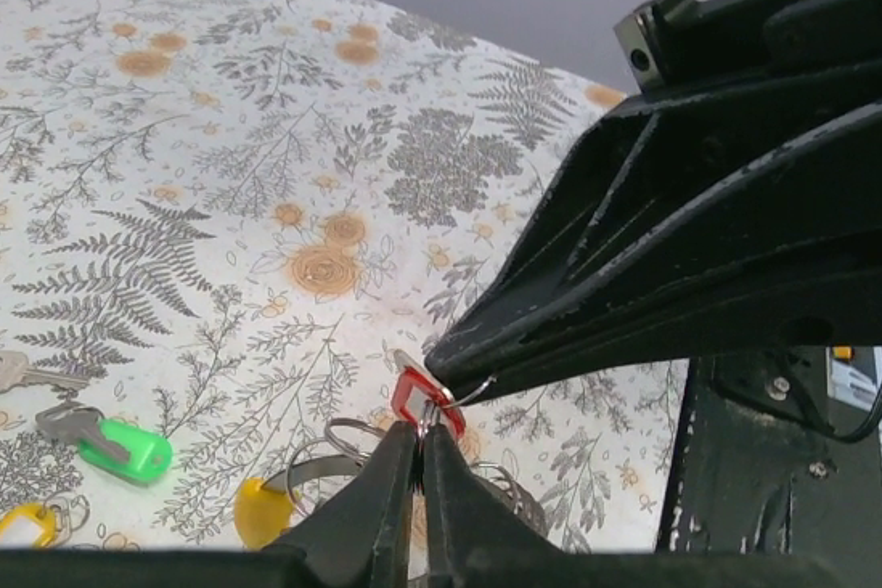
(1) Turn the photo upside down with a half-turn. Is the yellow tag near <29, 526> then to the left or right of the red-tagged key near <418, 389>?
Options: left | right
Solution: right
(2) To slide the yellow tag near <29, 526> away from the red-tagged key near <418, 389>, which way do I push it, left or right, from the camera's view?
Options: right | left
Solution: left
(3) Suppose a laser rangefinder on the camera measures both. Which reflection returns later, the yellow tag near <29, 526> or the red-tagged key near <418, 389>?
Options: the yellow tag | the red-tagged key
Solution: the yellow tag
